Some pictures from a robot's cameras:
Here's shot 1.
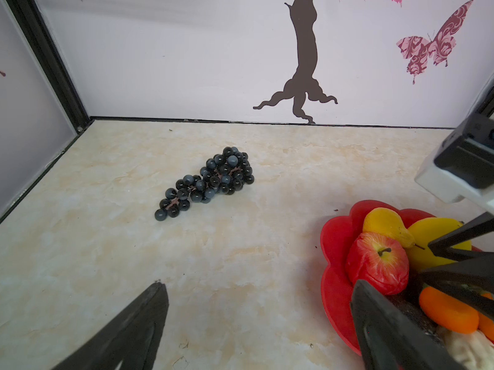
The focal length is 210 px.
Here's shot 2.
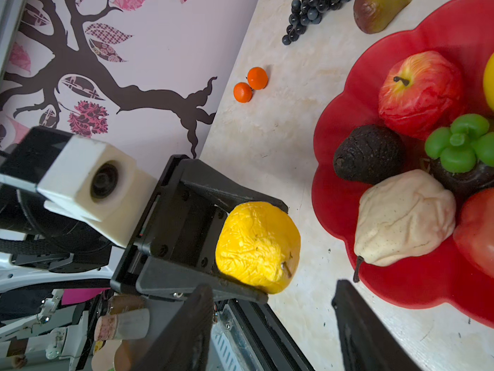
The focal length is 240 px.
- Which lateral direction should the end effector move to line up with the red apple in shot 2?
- right
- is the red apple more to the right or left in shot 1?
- right
